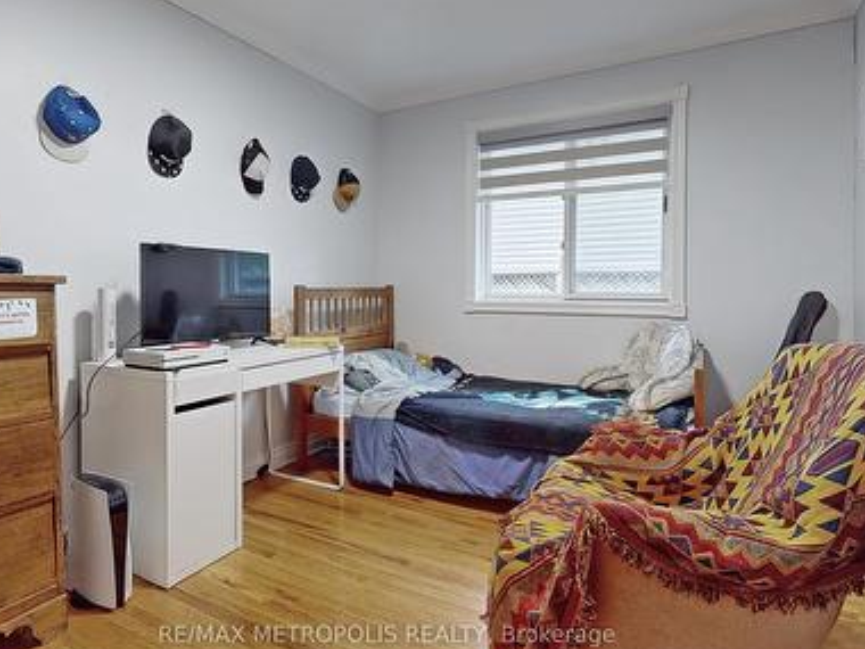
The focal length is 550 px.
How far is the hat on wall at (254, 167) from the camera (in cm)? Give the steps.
Endpoints: (258, 139), (248, 194)
Real size ≈ 30.6 cm
Size in pixels = √((258 - 248)² + (194 - 139)²) = 56 px
Depth = focal length × real size / size in pixels = 550 × 30.6 / 56 = 300.5 cm
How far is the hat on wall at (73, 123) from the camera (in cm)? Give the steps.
Endpoints: (67, 85), (67, 163)
Real size ≈ 29.6 cm
Size in pixels = 163 - 85 = 78 px
Depth = focal length × real size / size in pixels = 550 × 29.6 / 78 = 208.7 cm
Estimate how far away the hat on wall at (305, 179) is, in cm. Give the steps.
Endpoints: (304, 155), (304, 203)
Real size ≈ 29.0 cm
Size in pixels = 203 - 155 = 48 px
Depth = focal length × real size / size in pixels = 550 × 29.0 / 48 = 332.3 cm
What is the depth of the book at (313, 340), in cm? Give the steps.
Endpoints: (284, 341), (340, 341)
Real size ≈ 29.0 cm
Size in pixels = 340 - 284 = 56 px
Depth = focal length × real size / size in pixels = 550 × 29.0 / 56 = 284.8 cm
